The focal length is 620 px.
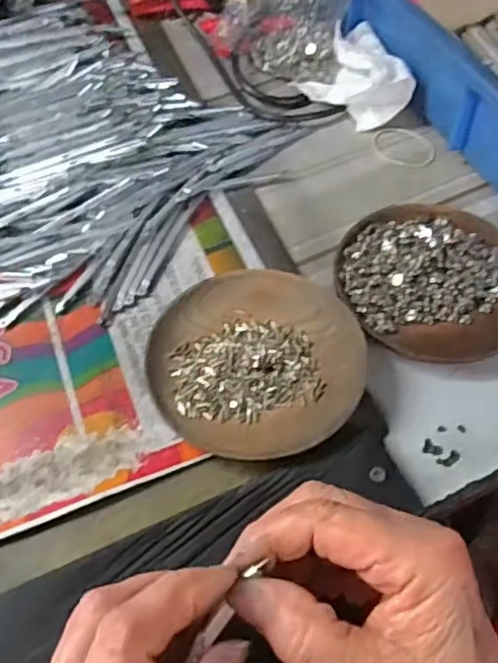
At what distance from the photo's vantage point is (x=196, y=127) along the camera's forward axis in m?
0.44

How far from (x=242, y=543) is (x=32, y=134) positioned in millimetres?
312

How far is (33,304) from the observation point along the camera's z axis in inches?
14.68

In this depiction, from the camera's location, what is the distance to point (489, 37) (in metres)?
0.47

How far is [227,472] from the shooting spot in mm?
313

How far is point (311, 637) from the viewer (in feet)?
0.66

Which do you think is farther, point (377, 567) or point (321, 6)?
point (321, 6)

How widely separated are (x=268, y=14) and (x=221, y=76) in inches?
2.35

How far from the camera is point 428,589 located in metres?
0.20

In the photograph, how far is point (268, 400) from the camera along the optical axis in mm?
329

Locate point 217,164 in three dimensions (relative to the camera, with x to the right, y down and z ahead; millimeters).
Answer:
(-22, -117, 432)

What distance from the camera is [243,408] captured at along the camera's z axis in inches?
12.80

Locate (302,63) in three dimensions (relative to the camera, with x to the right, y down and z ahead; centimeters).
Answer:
(4.2, -21.2, 48.0)

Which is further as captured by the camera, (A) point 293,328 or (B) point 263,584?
(A) point 293,328

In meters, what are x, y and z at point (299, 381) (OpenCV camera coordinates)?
(0.027, 0.027, 0.335)

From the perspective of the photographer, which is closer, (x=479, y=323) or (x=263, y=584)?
(x=263, y=584)

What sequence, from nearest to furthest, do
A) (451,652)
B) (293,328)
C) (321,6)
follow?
(451,652) → (293,328) → (321,6)

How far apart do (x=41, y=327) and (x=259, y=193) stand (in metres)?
0.17

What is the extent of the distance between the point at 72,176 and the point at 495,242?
27.2 centimetres

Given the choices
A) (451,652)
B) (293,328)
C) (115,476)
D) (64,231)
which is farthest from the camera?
(64,231)

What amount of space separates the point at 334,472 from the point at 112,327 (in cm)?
15.3

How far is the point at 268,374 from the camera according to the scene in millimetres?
334

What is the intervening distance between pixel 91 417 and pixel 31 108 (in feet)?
0.72
